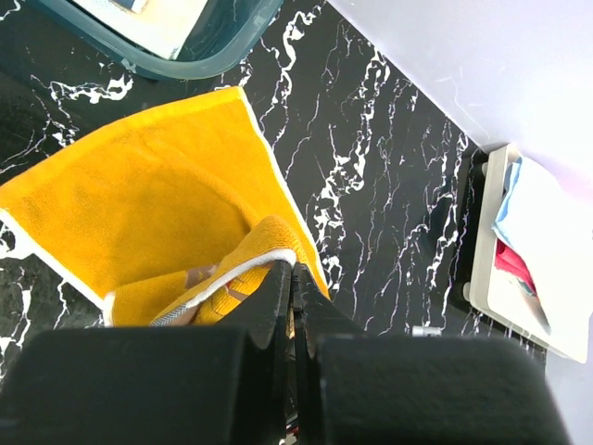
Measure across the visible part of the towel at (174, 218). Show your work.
True size: about 23.1 cm
Opposite edges: (39, 255), (287, 189)
Size in the image = sqrt((287 - 39)^2 + (255 - 189)^2) = 257 px
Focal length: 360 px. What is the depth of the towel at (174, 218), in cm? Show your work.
Depth = focal length * true size / size in the image = 360 * 23.1 / 257 = 32.4 cm
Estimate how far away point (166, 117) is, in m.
0.335
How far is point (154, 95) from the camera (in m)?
0.334
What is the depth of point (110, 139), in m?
0.302
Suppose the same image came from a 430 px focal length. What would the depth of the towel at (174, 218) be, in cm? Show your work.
Depth = focal length * true size / size in the image = 430 * 23.1 / 257 = 38.6 cm
